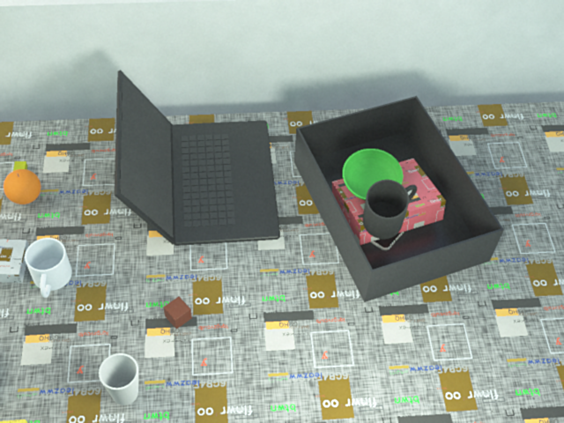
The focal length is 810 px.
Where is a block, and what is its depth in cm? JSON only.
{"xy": [177, 312], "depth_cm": 161.8}
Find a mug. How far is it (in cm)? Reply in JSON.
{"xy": [47, 259], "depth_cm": 172.1}
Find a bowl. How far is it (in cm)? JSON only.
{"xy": [369, 170], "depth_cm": 178.9}
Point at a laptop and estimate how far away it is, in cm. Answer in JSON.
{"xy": [194, 174], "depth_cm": 185.8}
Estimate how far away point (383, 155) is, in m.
1.78
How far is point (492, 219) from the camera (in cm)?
169.3
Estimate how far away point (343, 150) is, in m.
1.93
